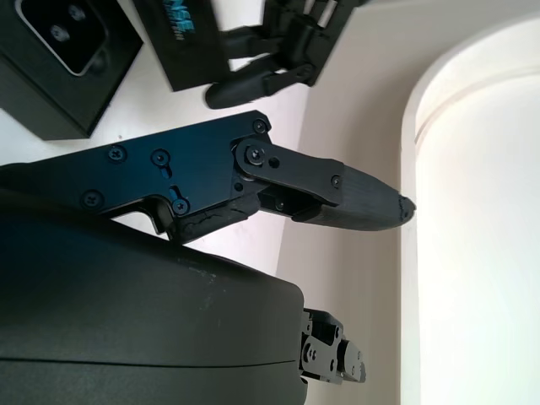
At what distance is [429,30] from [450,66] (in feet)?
0.803

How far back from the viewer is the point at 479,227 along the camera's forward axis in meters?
0.612

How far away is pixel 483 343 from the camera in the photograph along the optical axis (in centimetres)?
54.3

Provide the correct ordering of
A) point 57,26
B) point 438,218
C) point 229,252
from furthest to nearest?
1. point 438,218
2. point 229,252
3. point 57,26

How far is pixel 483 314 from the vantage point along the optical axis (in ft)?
1.832

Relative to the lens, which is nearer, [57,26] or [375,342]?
[57,26]

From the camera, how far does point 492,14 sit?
78.3 cm

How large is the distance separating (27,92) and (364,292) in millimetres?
586

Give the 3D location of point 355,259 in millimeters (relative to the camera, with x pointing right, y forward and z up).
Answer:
(155, 654, -111)

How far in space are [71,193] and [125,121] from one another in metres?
0.234

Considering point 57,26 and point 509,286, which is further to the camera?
point 509,286

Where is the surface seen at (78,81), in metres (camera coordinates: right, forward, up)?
(-0.112, 0.185, 0.069)

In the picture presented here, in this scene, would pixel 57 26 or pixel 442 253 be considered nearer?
pixel 57 26

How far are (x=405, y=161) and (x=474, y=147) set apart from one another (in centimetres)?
16.7

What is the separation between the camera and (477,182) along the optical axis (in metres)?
0.642

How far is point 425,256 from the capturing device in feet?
2.082

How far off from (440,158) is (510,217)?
172 mm

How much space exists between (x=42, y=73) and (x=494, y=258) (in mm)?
674

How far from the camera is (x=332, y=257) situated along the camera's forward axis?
676mm

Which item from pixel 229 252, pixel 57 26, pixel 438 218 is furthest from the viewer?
pixel 438 218

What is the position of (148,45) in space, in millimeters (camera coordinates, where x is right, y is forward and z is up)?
(-117, 300, 144)

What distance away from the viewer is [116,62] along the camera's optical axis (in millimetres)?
212

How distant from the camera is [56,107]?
0.176 m
